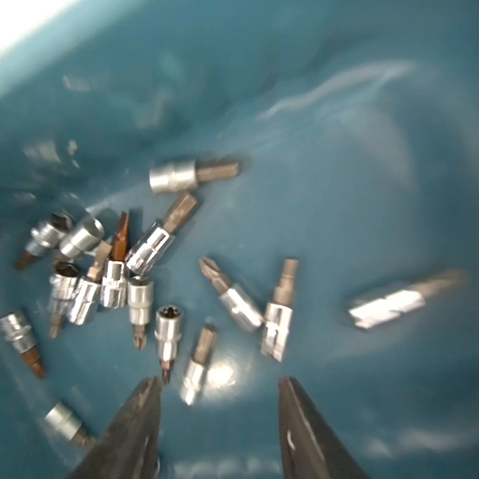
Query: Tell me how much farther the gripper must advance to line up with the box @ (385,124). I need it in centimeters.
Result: approx. 3.8 centimeters
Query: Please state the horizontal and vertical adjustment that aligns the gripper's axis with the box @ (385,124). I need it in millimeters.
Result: right: 57 millimeters, up: 80 millimeters
